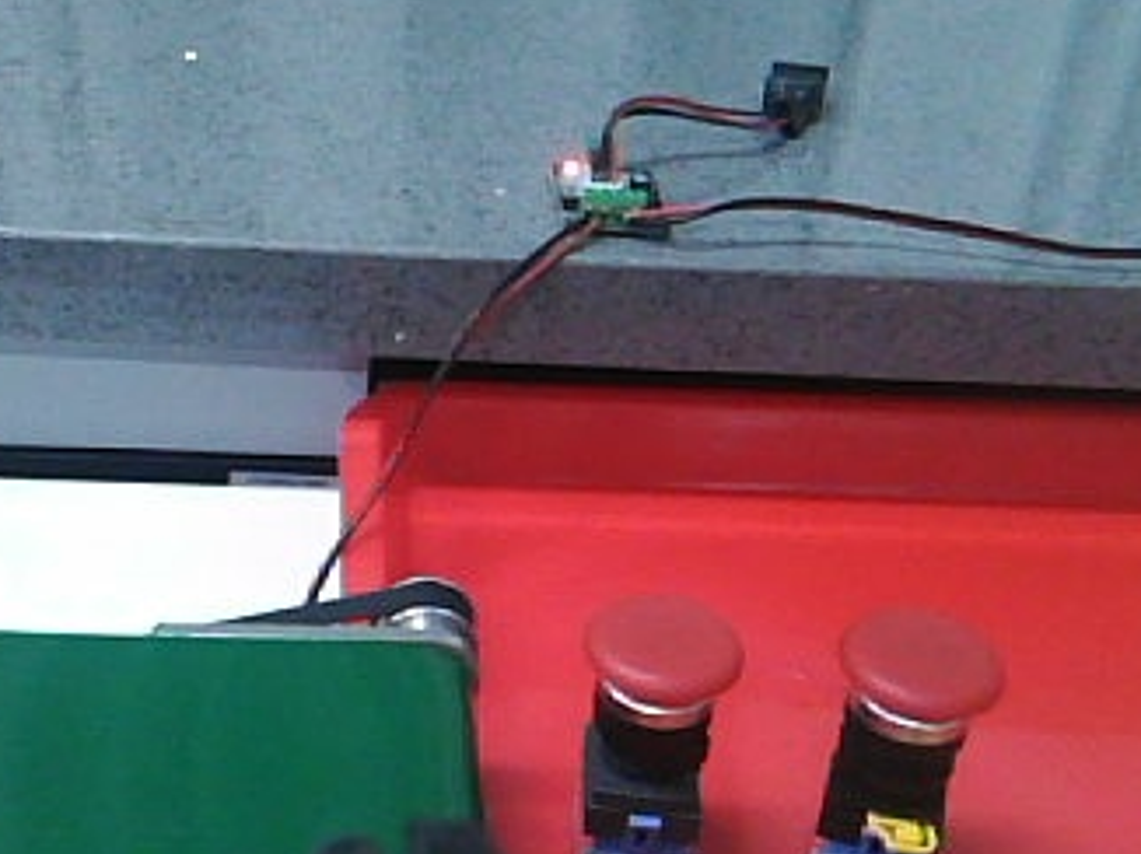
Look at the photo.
Question: What's the red button near [663, 652]'s width? Roughly is fine.
Answer: I'd put it at 4 centimeters.

Question: Tell me the distance from the viewpoint to the red button near [663, 652]. Roughly is fine.
Answer: It's about 41 centimeters away.

